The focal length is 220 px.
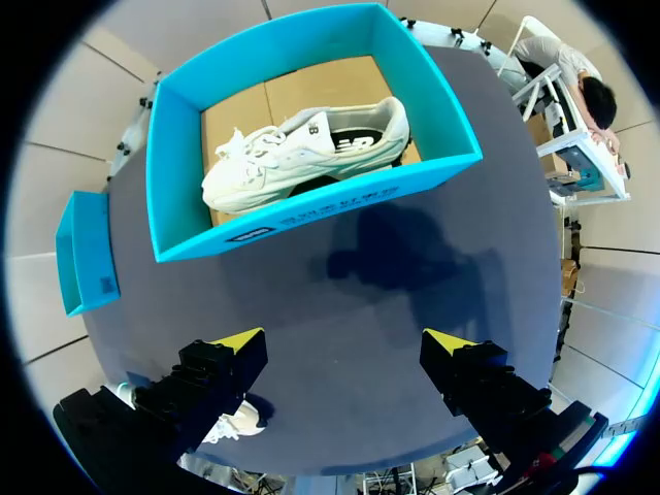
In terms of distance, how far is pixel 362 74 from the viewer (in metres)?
0.29

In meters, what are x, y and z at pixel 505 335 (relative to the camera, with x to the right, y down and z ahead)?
(0.324, 0.164, 0.323)

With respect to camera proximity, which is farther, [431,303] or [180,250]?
[431,303]

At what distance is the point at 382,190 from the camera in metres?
0.22

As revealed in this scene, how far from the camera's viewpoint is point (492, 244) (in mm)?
311

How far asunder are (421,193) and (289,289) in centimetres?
25.0

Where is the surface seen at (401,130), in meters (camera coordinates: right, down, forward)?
(0.060, -0.129, 0.196)

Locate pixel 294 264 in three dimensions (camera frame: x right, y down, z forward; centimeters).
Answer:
(-7.4, 1.6, 31.9)

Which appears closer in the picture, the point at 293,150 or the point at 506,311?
the point at 293,150

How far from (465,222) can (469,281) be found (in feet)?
0.32

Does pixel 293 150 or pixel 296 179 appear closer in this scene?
pixel 293 150

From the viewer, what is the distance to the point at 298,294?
0.32m

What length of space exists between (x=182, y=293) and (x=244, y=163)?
289 mm

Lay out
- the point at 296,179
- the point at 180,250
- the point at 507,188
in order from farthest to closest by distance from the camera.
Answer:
the point at 507,188, the point at 296,179, the point at 180,250

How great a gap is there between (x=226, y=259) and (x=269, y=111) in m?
0.26

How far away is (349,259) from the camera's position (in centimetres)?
31.8

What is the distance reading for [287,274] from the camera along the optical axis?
321 millimetres

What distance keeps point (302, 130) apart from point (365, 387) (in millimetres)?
401

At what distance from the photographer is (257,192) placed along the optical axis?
0.24m

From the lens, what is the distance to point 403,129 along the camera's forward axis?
19.6 cm

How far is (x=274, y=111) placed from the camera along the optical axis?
0.30 m

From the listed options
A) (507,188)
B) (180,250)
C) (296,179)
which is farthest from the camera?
(507,188)

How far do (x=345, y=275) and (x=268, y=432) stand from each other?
1.369 ft
